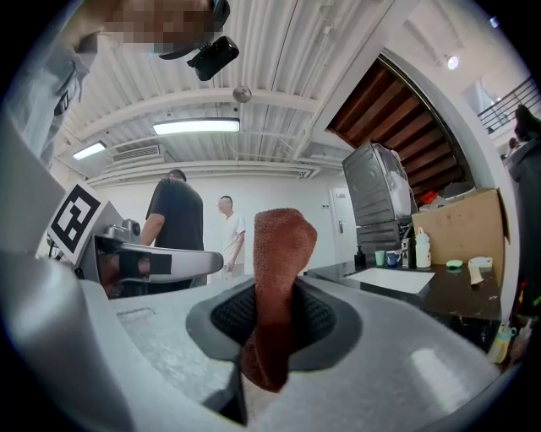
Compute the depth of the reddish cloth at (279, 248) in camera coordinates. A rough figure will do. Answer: 9 centimetres
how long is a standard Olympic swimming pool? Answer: 50 meters.
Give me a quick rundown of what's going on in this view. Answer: A gripper is holding a reddish-brown cloth above a light work surface in a white, workshop-like room. Two people stand in the background on the left. On the right there's a dark counter with bottles, a cardboard panel and other odds and ends.
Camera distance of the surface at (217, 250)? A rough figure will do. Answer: 228 centimetres
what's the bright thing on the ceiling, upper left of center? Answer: A rectangular light fixture.
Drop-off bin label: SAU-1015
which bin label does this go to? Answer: SAU-1015
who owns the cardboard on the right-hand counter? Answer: Can't tell from the photo.
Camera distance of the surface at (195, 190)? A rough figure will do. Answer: 246 centimetres
